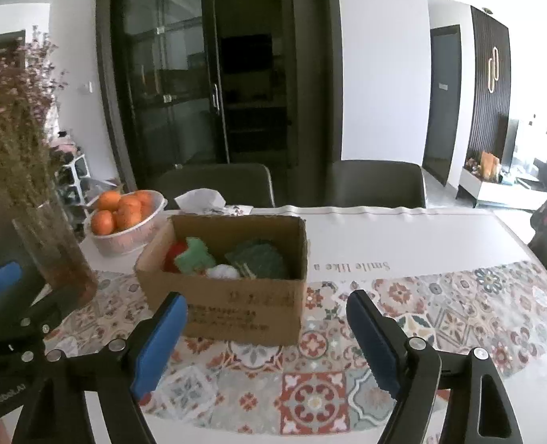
pixel (164, 377) distance from lens (meters): 0.30
estimated depth of pixel (190, 184) (meters): 0.74
range offset pixel (398, 156) behind pixel (346, 346) (meters): 1.09
depth reading for pixel (269, 63) (meters): 1.37
